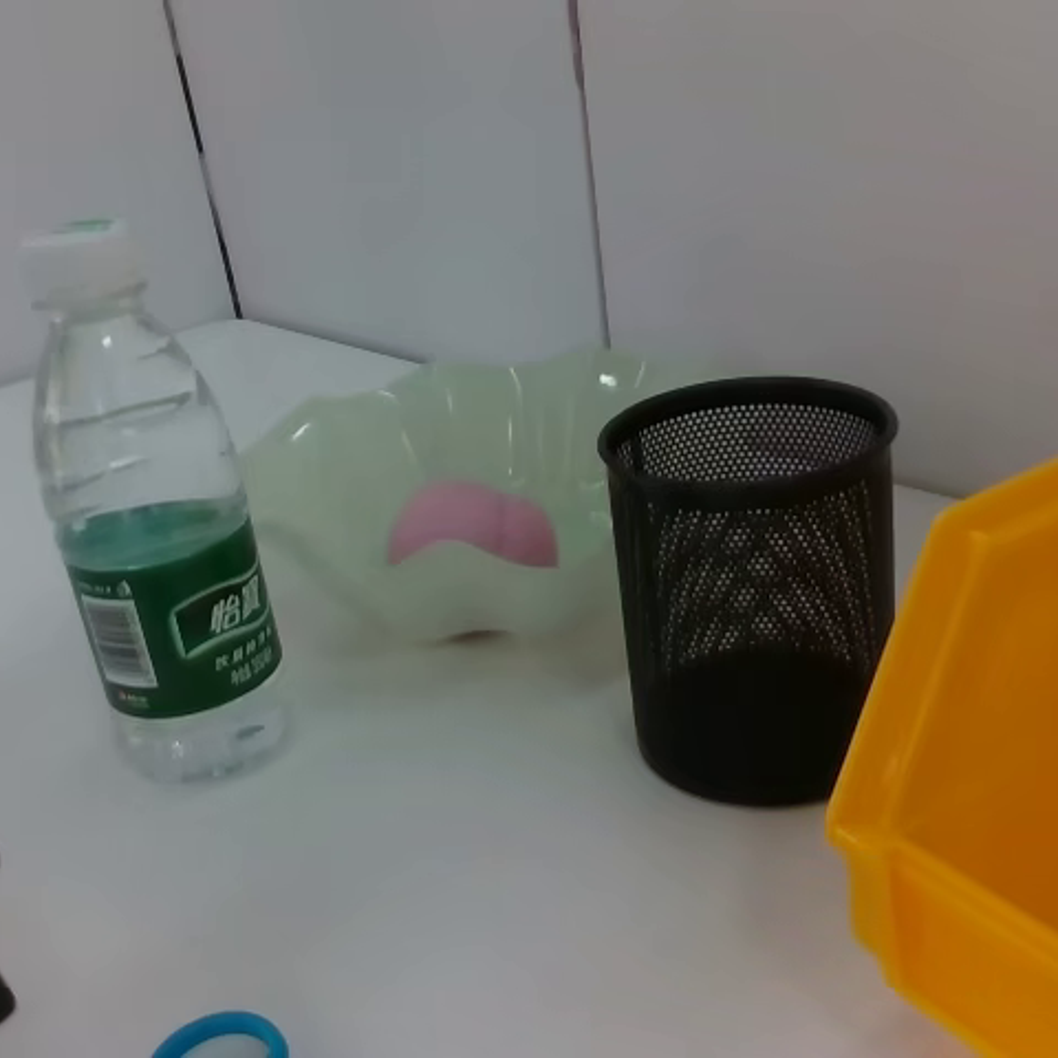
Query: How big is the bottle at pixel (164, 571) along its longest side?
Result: Around 177 millimetres, longest side.
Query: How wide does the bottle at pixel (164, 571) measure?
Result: Something like 58 millimetres.
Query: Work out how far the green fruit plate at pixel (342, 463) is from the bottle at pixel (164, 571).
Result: Looks like 189 millimetres.
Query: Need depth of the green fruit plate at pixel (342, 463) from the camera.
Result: It's 588 millimetres away.
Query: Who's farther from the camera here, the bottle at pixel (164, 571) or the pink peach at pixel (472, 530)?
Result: the pink peach
